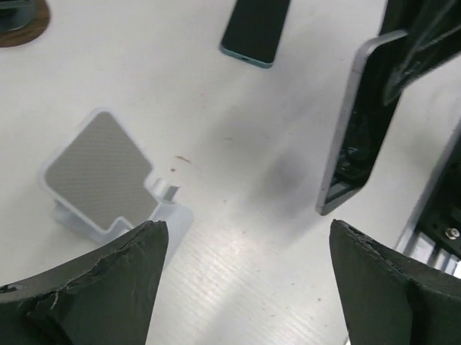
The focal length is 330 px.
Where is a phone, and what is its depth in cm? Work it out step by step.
Location: (256, 23)
Edge pixels: (229, 20), (280, 35)
Size in the image = √((280 - 229)² + (35 - 20)²) = 53 px
Actual size ≈ 6.7 cm
Depth = focal length × actual size / size in the image = 330 × 6.7 / 53 = 41.7 cm
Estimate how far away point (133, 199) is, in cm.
24.1
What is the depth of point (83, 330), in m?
0.077
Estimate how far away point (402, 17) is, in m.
0.199
